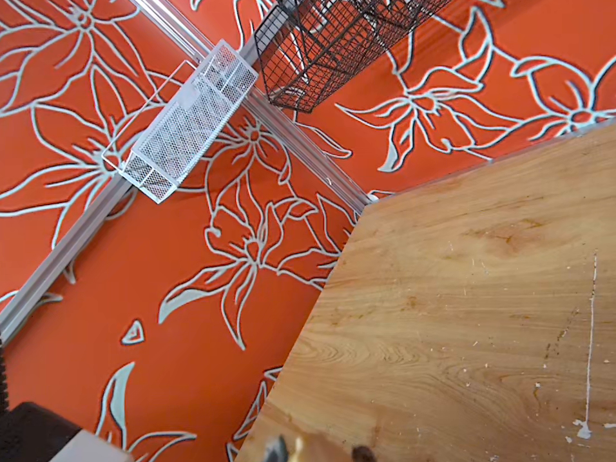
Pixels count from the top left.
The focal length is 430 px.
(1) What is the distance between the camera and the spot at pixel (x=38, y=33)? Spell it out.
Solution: seventy-six centimetres
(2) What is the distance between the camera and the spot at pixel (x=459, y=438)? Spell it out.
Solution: forty-four centimetres
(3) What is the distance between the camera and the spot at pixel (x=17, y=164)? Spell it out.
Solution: seventy-one centimetres
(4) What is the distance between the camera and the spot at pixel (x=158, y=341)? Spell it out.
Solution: seventy-eight centimetres
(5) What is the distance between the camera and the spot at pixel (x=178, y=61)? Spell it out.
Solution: eighty-seven centimetres
